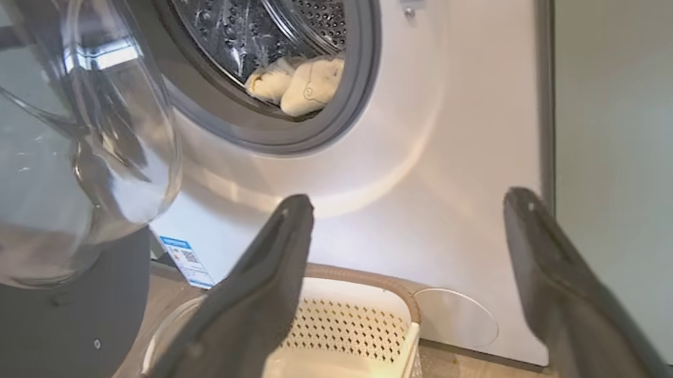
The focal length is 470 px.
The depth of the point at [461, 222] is four hundred fifty-five millimetres.
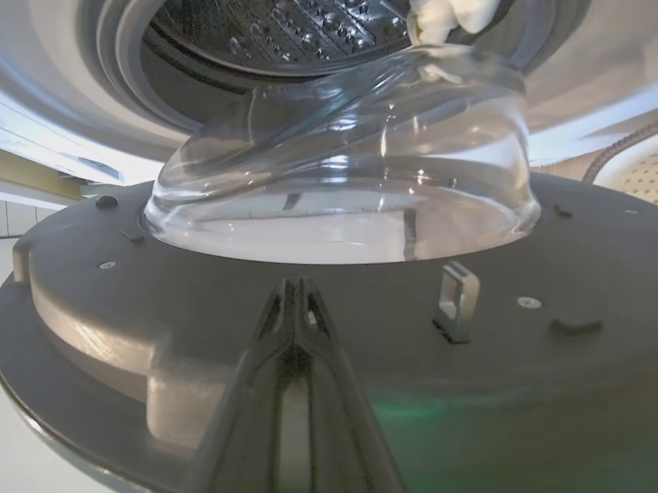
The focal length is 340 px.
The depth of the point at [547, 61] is two hundred sixty-one millimetres.
